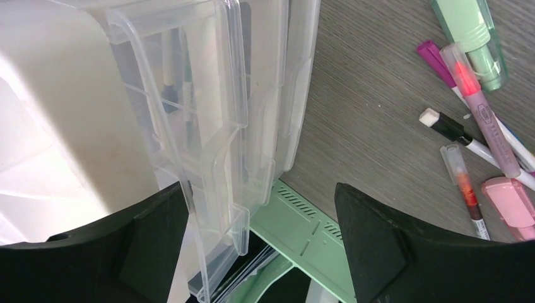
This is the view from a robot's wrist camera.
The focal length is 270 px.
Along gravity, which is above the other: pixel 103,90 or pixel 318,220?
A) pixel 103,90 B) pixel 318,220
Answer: A
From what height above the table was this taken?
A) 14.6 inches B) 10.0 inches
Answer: B
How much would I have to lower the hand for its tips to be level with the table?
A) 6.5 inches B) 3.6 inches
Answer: A
